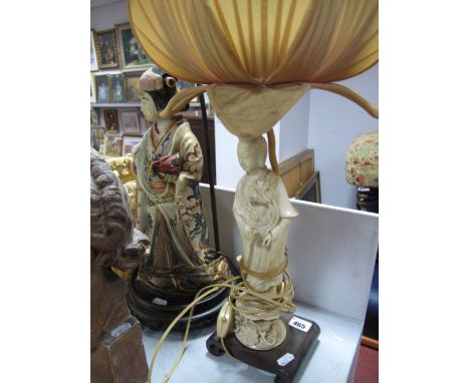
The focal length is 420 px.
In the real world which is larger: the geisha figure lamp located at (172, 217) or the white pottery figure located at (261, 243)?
the geisha figure lamp

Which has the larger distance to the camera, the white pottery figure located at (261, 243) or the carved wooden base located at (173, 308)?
the carved wooden base

